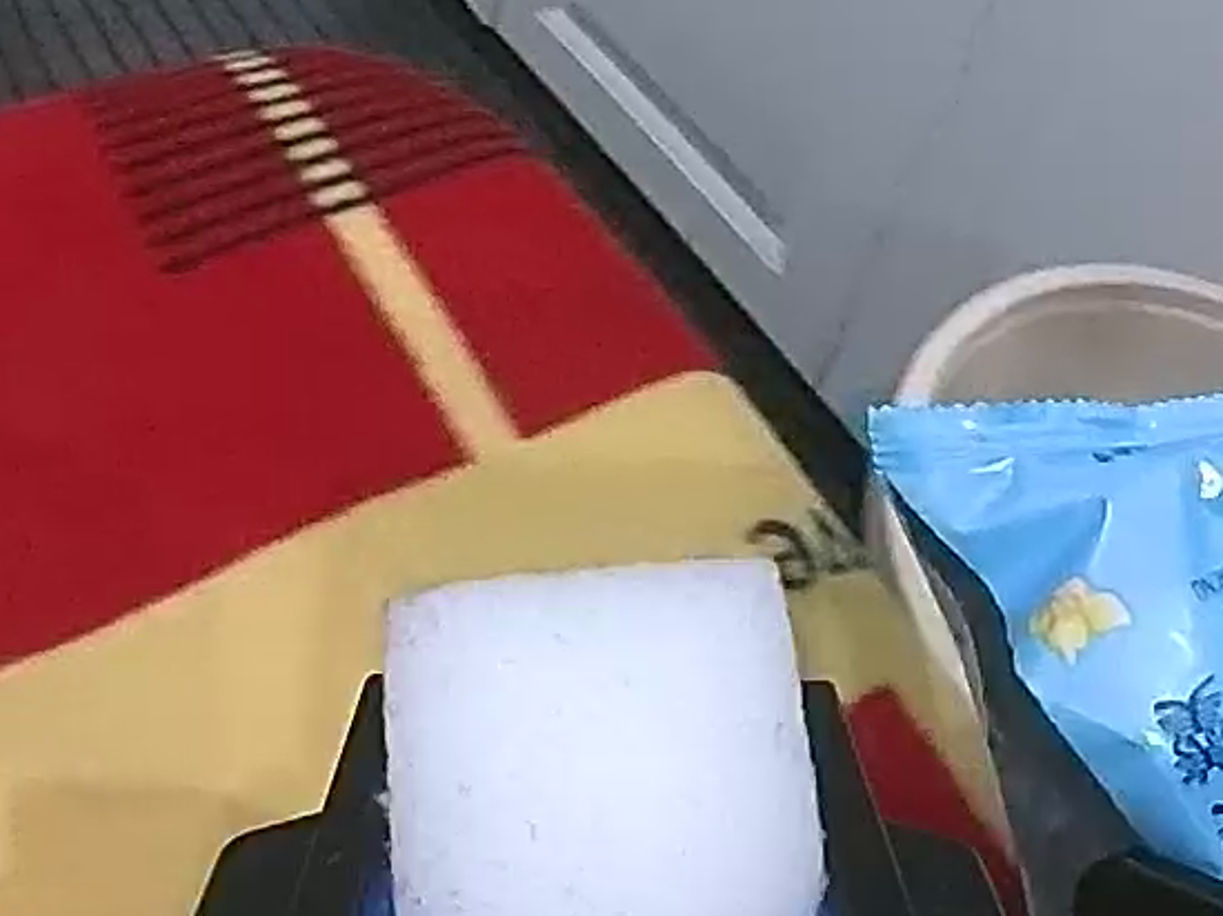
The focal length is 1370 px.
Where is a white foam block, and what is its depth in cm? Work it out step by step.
Location: (608, 825)
Opposite edges: (391, 859), (820, 838)
Size in pixels = sqrt((820 - 391)^2 + (859 - 838)^2) = 430 px
True size: about 3.0 cm
Distance from the camera = focal length * true size / size in pixels = 1370 * 3.0 / 430 = 9.6 cm
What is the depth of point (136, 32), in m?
1.168
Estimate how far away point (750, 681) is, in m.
0.097
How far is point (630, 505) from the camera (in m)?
0.282
